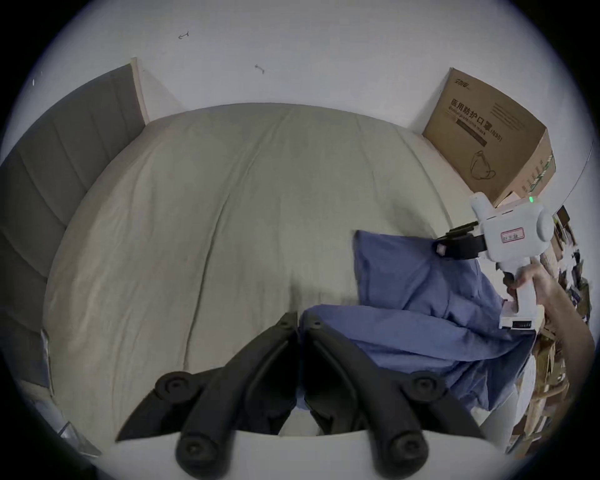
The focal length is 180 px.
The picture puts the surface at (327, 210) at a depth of 296 millimetres.
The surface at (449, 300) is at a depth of 209 millimetres.
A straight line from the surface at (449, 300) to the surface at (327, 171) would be 338 millimetres long.
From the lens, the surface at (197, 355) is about 157 millimetres away.
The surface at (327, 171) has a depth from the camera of 359 millimetres.
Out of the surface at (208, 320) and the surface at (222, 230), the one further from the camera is the surface at (222, 230).
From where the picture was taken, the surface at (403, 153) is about 498 millimetres away.
